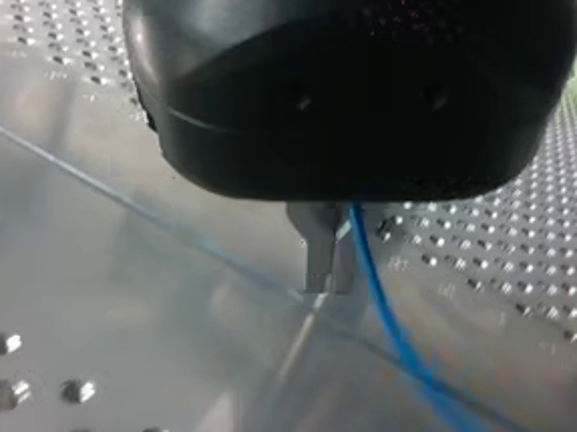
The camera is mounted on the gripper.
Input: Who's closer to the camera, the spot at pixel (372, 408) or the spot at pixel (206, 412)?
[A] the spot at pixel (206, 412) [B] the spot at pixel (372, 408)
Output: [A] the spot at pixel (206, 412)
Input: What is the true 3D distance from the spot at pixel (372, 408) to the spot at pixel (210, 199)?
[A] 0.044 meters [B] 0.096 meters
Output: [B] 0.096 meters
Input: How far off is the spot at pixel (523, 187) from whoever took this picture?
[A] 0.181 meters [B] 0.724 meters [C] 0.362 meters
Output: [C] 0.362 meters
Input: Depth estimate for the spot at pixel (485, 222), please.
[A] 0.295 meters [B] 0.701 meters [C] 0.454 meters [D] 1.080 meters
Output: [A] 0.295 meters
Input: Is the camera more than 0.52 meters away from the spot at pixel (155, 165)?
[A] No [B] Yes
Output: [A] No
